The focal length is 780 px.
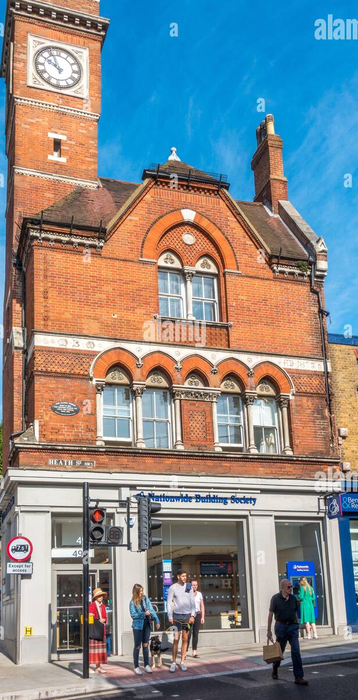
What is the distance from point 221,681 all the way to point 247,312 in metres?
12.3

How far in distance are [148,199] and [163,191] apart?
25.1 inches

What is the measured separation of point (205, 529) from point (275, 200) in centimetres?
1227

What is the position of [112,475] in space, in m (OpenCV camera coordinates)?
(-1.70, 3.18, 19.89)

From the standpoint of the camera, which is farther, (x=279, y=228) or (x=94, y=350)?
(x=279, y=228)

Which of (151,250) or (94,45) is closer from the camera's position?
(151,250)

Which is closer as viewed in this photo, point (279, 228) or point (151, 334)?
point (151, 334)

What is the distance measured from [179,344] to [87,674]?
10.2 m

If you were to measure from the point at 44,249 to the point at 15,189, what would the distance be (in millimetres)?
4009

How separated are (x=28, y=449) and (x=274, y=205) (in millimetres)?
13204

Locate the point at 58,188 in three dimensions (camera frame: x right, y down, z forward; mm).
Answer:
(-3807, -5105, 24788)

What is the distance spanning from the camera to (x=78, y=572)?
19.2 m

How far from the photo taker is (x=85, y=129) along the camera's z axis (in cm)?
2601

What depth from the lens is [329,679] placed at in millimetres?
12362

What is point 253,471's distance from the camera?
21694 mm

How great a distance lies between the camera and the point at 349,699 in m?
10.5

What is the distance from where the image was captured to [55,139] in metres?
25.4

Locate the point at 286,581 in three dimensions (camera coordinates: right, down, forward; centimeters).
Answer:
(171, 368, 1242)

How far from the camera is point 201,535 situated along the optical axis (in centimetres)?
2093

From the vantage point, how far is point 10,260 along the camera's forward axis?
2535cm

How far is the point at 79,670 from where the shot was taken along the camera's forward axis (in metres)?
15.7
